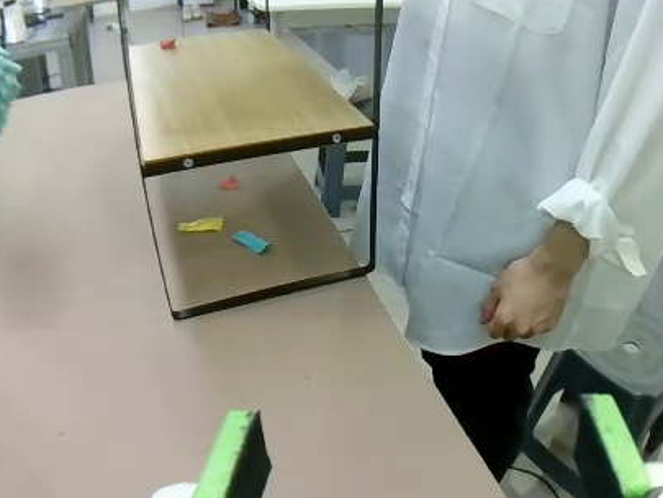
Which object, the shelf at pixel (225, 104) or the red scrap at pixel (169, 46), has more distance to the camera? red scrap
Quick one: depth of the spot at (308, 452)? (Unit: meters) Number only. 0.421
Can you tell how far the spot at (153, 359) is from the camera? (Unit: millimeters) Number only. 501
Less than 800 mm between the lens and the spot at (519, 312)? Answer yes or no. yes
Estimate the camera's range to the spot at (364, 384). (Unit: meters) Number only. 0.480
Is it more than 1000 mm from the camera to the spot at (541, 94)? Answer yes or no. no
